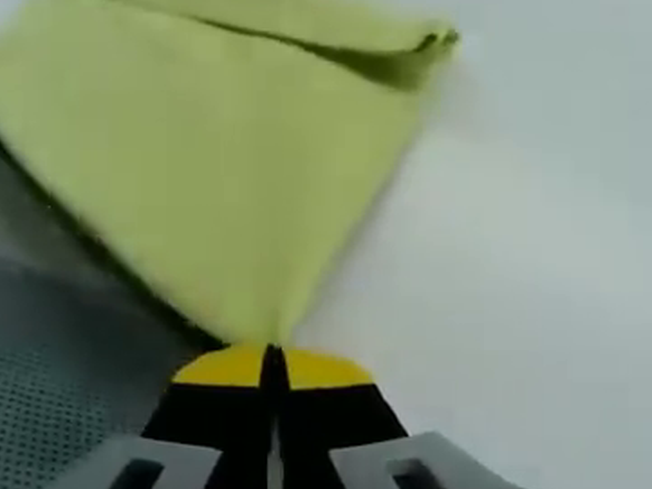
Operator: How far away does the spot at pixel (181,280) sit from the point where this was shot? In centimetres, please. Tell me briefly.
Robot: The spot at pixel (181,280) sits 14.2 cm from the camera.
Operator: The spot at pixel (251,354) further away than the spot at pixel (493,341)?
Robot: No.
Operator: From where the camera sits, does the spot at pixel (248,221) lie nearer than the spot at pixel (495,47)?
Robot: Yes.
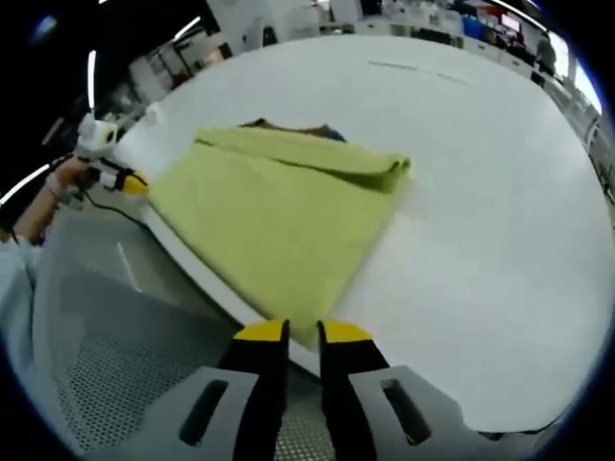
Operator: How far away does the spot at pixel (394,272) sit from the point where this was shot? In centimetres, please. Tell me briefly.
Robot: The spot at pixel (394,272) sits 14.1 cm from the camera.
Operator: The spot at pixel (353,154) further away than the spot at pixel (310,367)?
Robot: Yes.
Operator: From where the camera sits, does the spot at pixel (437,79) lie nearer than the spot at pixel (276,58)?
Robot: Yes.
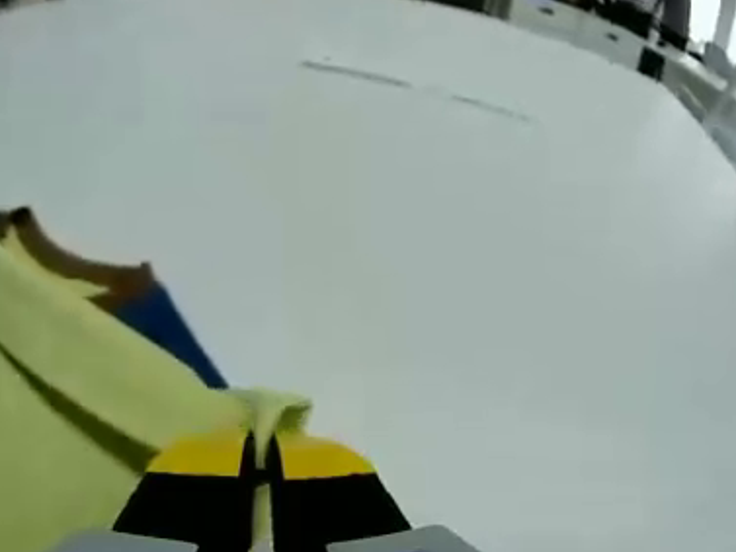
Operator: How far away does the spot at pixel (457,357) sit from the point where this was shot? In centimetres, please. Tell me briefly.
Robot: The spot at pixel (457,357) sits 19.2 cm from the camera.
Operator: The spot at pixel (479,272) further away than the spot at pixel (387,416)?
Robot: Yes.
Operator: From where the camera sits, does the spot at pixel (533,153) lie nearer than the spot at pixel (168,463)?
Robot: No.
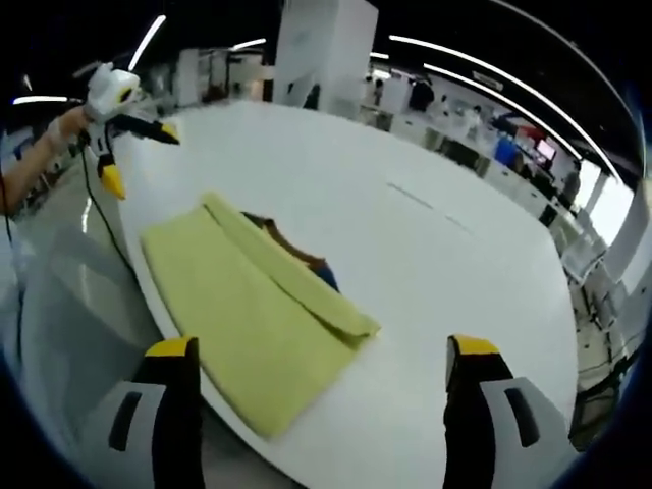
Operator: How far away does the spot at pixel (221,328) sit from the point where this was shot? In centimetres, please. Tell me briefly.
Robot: The spot at pixel (221,328) sits 21.1 cm from the camera.
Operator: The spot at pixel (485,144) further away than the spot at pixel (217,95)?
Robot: No.
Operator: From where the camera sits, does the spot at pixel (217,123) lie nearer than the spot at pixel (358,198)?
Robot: No.
